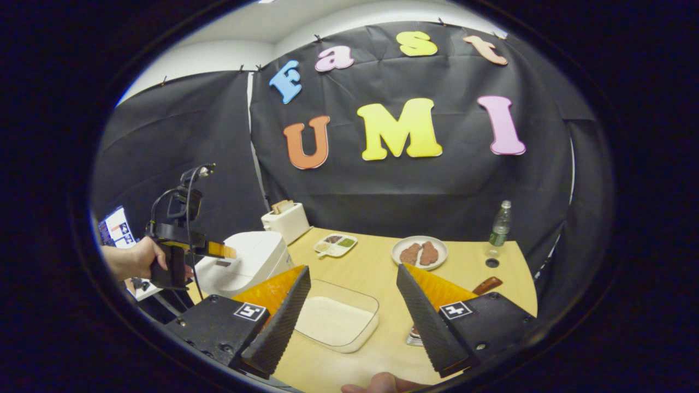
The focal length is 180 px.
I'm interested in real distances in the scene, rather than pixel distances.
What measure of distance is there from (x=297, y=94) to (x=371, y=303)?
1.141 metres

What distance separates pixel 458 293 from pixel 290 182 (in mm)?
1031

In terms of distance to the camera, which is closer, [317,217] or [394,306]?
[394,306]

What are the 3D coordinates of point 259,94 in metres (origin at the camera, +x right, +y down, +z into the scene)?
(-0.650, -0.837, 0.874)

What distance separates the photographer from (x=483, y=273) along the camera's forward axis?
1.252 ft

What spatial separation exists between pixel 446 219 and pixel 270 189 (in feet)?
3.447

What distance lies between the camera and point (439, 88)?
0.548 m

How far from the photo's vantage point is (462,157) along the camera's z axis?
23.57 inches

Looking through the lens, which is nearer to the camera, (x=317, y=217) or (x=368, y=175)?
(x=368, y=175)

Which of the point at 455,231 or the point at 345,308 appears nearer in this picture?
the point at 345,308

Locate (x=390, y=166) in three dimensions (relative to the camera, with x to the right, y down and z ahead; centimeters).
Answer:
(17.0, -17.1, 75.6)

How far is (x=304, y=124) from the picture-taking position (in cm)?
85.5

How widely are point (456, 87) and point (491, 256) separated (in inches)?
31.02

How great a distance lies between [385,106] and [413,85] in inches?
7.37

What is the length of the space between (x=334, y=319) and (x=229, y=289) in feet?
0.833

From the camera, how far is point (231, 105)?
2.510ft

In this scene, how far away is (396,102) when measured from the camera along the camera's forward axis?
659 mm

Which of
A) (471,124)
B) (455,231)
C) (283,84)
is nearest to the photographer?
(471,124)

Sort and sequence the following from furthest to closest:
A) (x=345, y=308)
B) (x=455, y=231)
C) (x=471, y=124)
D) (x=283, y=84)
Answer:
1. (x=283, y=84)
2. (x=455, y=231)
3. (x=471, y=124)
4. (x=345, y=308)

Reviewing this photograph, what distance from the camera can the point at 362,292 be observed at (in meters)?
0.439

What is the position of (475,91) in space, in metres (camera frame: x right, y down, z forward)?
(0.537, -0.539, 0.465)

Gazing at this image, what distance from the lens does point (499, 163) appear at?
0.517 meters

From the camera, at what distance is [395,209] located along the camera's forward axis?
0.789 metres
